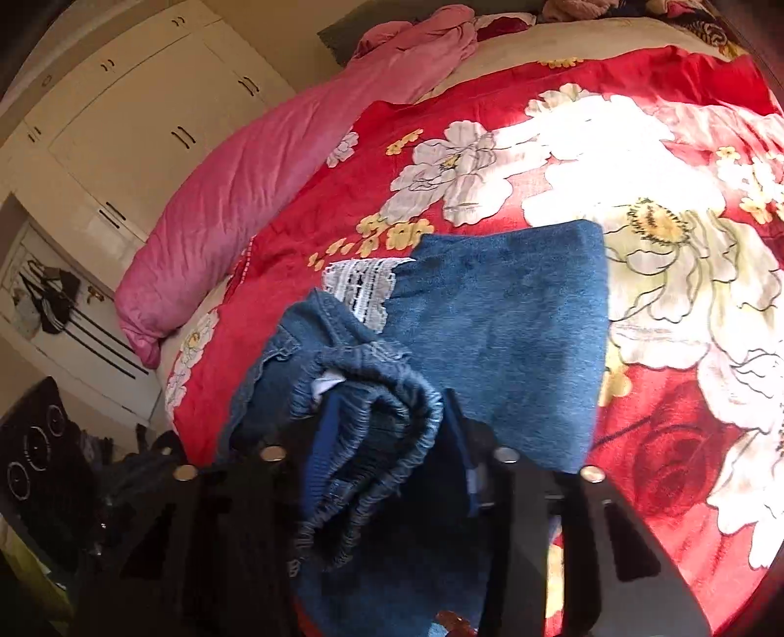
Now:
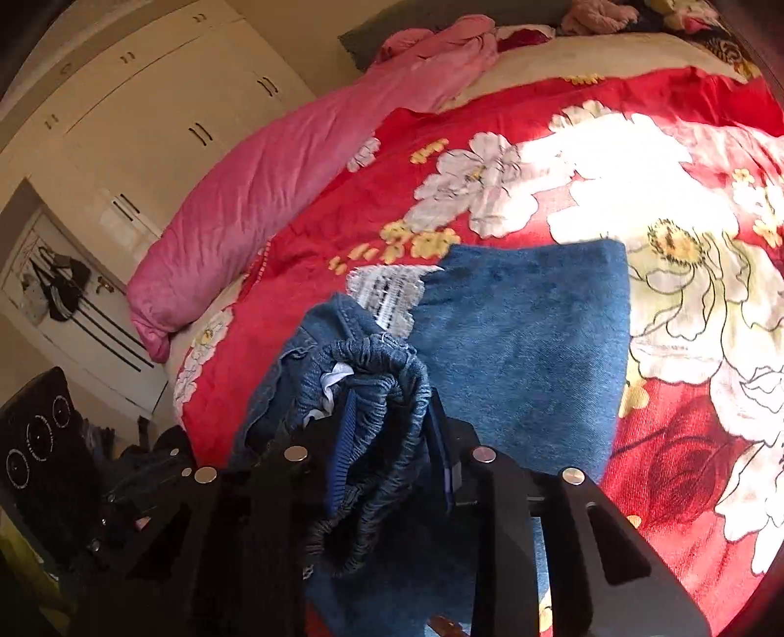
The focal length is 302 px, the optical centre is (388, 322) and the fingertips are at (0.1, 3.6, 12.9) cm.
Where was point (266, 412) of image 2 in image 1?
[246, 413]
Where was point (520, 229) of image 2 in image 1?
[493, 215]
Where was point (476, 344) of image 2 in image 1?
[449, 336]
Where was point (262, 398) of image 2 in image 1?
[241, 399]
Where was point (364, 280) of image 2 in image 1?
[338, 275]
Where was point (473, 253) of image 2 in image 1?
[445, 242]
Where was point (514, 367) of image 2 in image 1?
[488, 359]
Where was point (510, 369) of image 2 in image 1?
[485, 361]
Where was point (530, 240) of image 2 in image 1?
[504, 225]
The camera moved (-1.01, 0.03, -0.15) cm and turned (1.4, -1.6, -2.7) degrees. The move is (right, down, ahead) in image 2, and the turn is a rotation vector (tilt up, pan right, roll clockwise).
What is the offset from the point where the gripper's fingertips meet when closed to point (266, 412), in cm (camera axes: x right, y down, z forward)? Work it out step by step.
Same point in image 1: (246, 413)
Lens distortion: too large to triangulate
Estimated depth ≈ 15.2 cm
Right of the camera ≈ -6.8 cm
Down from the camera ≈ 5.0 cm
From the fingertips = (right, down, depth) - fingertips = (-6.8, 5.0, 15.2) - (0.1, 3.6, 12.9) = (-6.9, 1.4, 2.3) cm
Is that point where the fingertips would close? no
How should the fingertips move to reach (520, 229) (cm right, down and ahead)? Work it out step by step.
Same point in image 1: (493, 215)
Lens distortion: too large to triangulate
Estimated depth ≈ 18.3 cm
Right of the camera ≈ 8.9 cm
Down from the camera ≈ -6.3 cm
From the fingertips = (right, down, depth) - fingertips = (8.9, -6.3, 18.3) - (0.1, 3.6, 12.9) = (8.8, -9.9, 5.4) cm
Is that point where the fingertips would close? no
